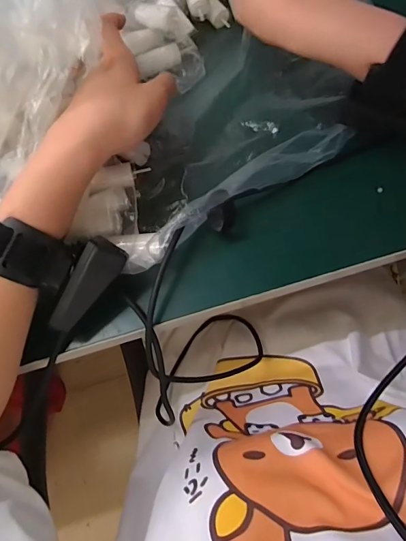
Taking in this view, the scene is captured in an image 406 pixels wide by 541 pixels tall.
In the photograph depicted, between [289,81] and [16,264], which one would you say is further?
[289,81]

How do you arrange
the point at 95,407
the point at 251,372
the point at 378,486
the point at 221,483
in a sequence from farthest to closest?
the point at 95,407
the point at 251,372
the point at 221,483
the point at 378,486

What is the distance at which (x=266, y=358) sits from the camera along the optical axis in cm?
44.4

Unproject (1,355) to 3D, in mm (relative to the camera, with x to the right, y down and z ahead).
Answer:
(-137, 58, 274)

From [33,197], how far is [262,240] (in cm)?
18.9

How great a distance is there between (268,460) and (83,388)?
88.5 cm

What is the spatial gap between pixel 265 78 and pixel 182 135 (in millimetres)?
106

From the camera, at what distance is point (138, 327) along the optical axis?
312mm

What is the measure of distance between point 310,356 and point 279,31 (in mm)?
313

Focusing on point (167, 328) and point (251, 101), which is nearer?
point (251, 101)

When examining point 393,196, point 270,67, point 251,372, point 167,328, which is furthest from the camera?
point 167,328

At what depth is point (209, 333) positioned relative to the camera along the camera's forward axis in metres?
0.491

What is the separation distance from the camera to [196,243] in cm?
34.1

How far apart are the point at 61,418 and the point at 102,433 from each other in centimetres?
10.7

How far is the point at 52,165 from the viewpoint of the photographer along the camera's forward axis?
0.813 feet

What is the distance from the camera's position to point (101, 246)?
0.931ft

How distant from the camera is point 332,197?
0.359 m

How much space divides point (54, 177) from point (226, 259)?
0.154 metres

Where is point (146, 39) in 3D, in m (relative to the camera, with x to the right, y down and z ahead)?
(-0.056, -0.228, 0.400)

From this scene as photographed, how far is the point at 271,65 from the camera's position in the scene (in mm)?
396

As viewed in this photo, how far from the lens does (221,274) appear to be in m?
0.342

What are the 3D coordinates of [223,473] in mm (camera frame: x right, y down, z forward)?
(13, 136, 271)

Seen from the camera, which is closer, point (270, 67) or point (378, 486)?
point (378, 486)
